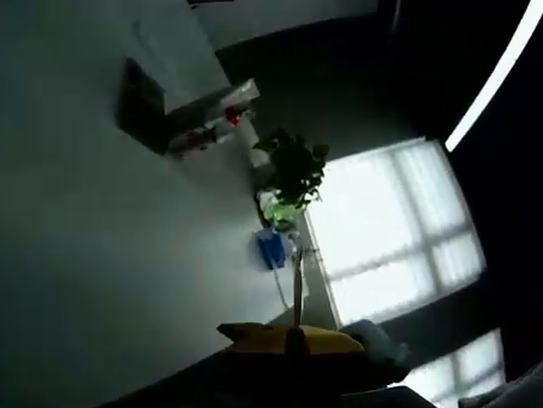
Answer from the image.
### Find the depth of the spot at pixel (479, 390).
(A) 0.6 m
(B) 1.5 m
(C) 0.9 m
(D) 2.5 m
B

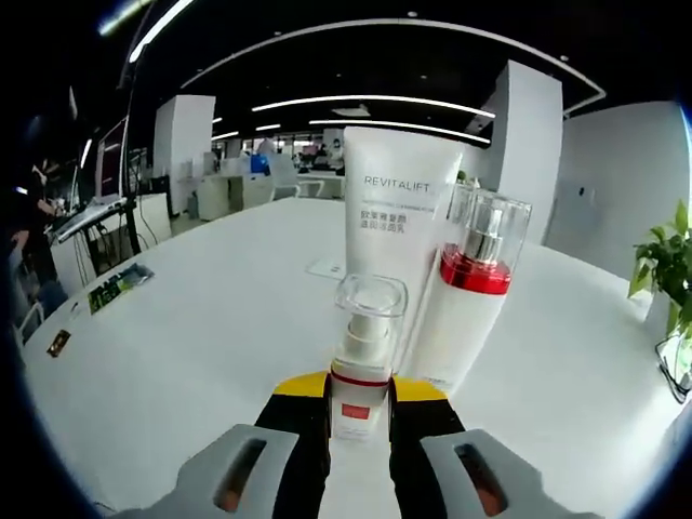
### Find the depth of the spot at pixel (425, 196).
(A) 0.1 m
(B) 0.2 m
A

